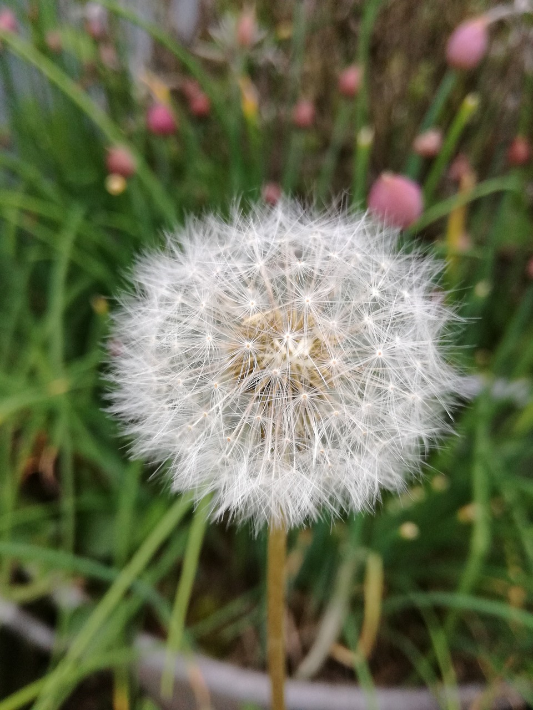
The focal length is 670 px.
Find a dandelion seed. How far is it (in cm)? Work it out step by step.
Pixel: (284, 360)
Endpoints: (111, 358), (452, 369)
Size in pixels = sqrt((452 - 111)^2 + (369 - 358)^2) = 341 px
True size ≈ 5.4 cm
Depth = focal length * true size / size in pixels = 670 * 5.4 / 341 = 10.6 cm
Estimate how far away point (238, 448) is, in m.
0.103
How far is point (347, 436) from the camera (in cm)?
10.3
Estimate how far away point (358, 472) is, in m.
0.101
